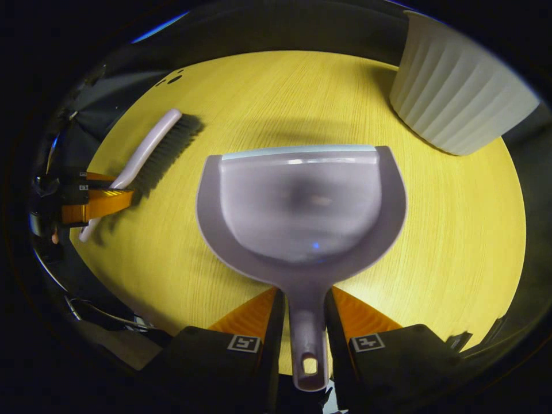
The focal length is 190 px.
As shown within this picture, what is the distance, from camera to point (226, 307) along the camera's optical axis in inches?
6.26

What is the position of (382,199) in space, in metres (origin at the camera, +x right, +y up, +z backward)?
(0.101, 0.008, -0.154)

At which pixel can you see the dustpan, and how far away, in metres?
[303,207], 0.170 metres

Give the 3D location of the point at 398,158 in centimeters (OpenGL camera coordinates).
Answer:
(14.4, 6.7, -17.6)

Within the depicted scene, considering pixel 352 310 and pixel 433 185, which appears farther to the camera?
pixel 433 185

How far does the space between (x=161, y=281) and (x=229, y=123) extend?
0.825ft

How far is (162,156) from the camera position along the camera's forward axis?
221 millimetres

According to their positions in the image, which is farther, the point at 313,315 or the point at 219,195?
the point at 219,195

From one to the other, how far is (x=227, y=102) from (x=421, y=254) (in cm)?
36.2

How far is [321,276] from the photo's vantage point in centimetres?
14.1

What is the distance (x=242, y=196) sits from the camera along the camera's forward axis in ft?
0.596

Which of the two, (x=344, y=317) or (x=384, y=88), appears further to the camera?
(x=384, y=88)

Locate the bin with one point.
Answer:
(457, 103)

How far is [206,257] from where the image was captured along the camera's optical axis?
17.8 cm

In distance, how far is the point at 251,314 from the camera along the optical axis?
0.098 m

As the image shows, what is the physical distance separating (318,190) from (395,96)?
206 mm

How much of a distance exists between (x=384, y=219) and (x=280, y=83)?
0.293 m

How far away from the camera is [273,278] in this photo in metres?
0.142

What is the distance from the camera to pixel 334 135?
197 millimetres
